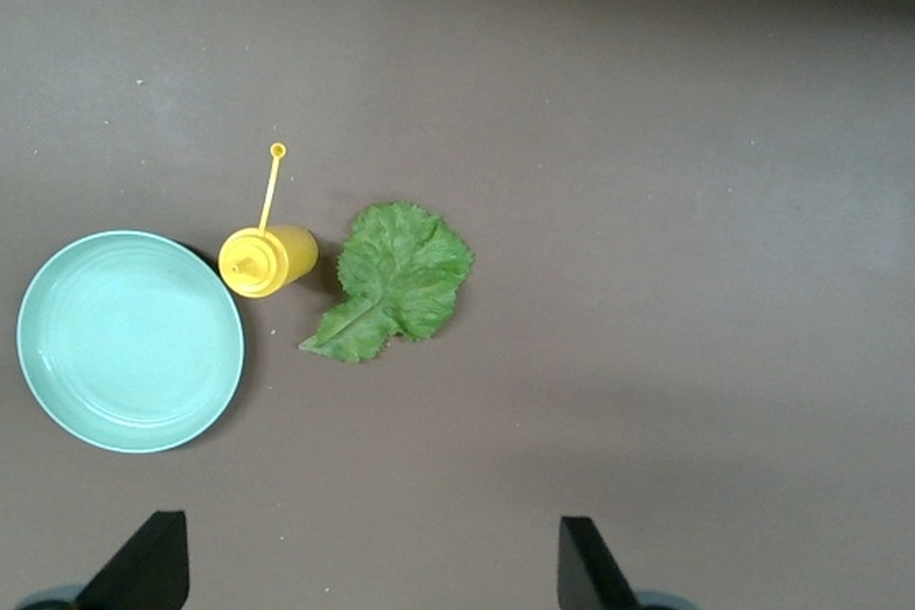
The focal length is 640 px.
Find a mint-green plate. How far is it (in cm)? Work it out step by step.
Position in the image: (130, 341)
Edge pixels: (17, 341), (243, 341)
Size in the image = 243 − 17 = 226 px
Real size ≈ 19.9 cm
Distance from the camera = focal length × real size / size in the image = 640 × 19.9 / 226 = 56.4 cm
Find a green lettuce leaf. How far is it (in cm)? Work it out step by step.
Position in the image: (404, 264)
Edge pixels: (363, 360), (427, 211)
Size in the image = √((427 − 363)² + (360 − 211)²) = 162 px
Real size ≈ 14.4 cm
Distance from the camera = focal length × real size / size in the image = 640 × 14.4 / 162 = 56.9 cm
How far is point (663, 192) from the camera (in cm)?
56.2
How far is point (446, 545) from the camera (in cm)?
59.8
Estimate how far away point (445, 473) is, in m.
0.59
